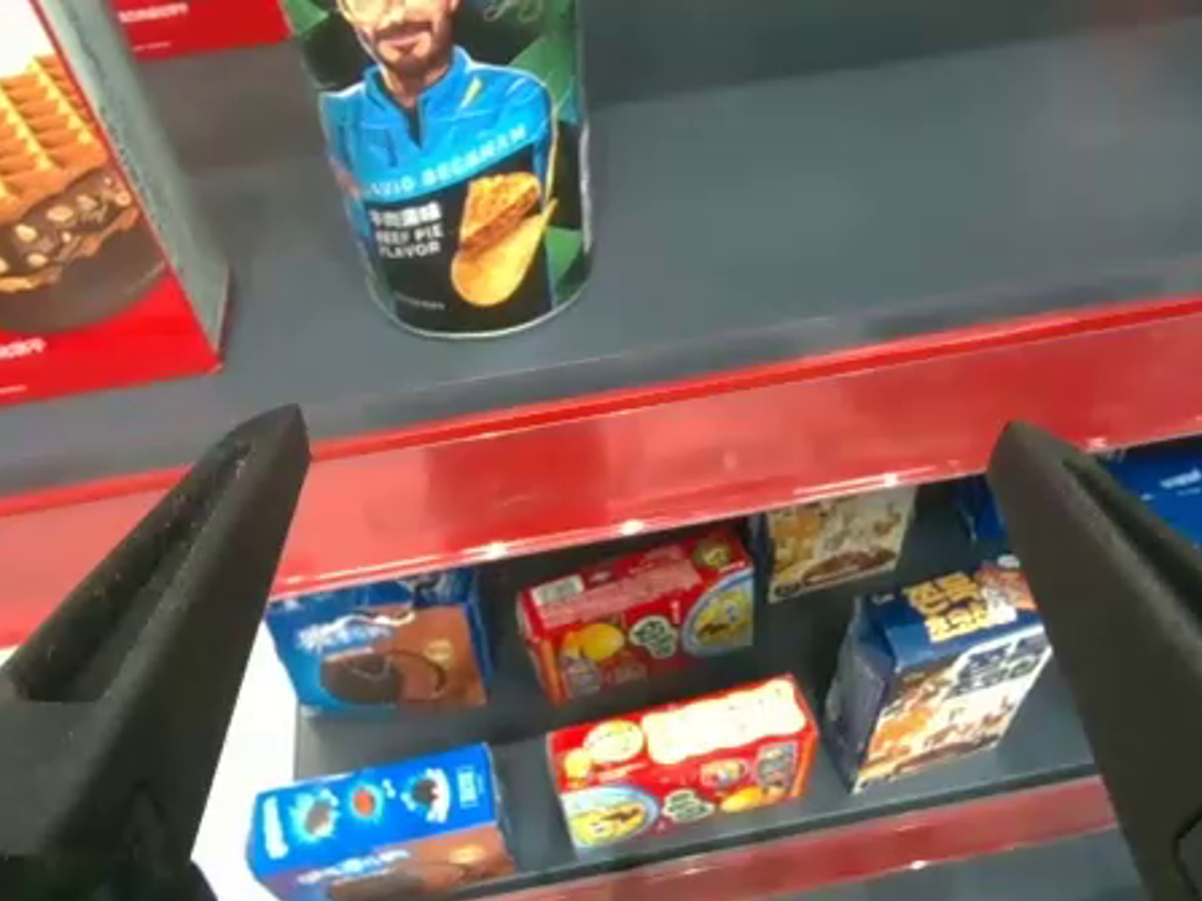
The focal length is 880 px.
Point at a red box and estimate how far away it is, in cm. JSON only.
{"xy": [689, 762], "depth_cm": 46.8}
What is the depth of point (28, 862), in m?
0.066
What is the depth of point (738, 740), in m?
0.470
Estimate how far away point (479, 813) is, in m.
0.458
